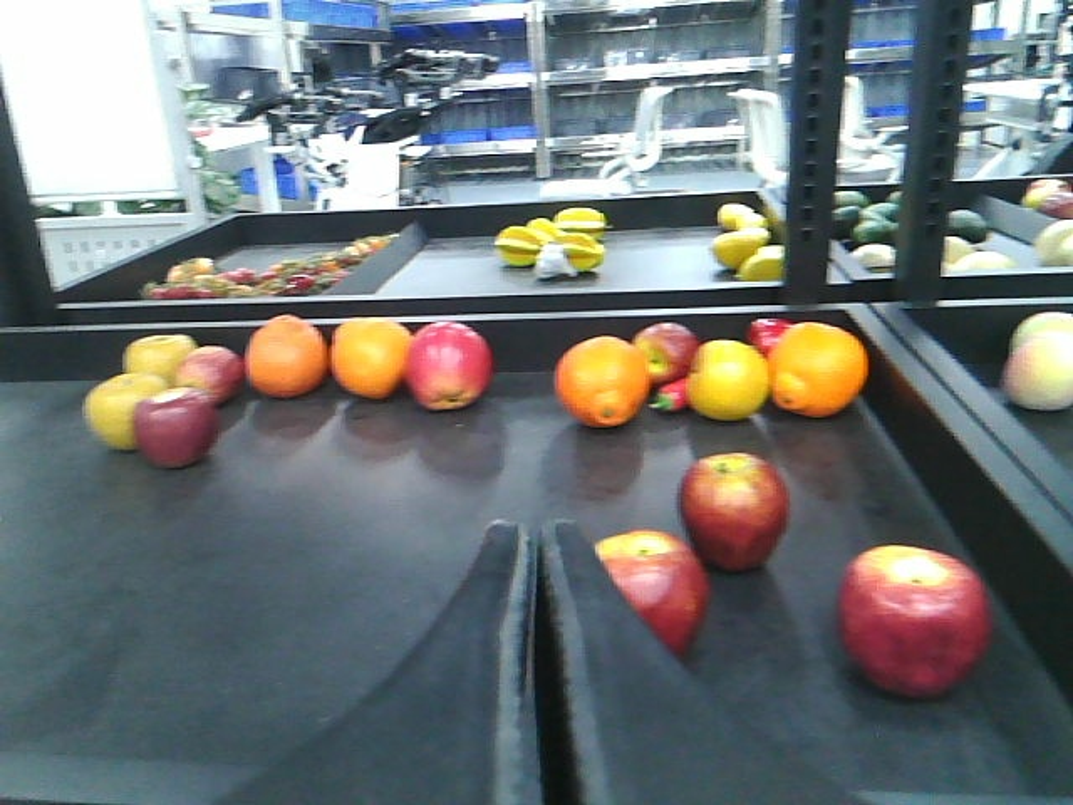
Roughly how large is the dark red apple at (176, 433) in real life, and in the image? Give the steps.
Actual span ~ 7.8 cm
Endpoints: (176, 388), (176, 467)
Span in the image = 467 - 388 = 79 px
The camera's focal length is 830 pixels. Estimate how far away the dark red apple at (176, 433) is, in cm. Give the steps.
Depth = focal length * actual span / span in the image = 830 * 7.8 / 79 = 81.9 cm
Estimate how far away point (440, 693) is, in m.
0.074
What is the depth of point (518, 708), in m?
0.078
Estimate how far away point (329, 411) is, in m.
0.944
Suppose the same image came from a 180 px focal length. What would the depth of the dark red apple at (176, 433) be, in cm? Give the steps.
Depth = focal length * actual span / span in the image = 180 * 7.8 / 79 = 17.8 cm
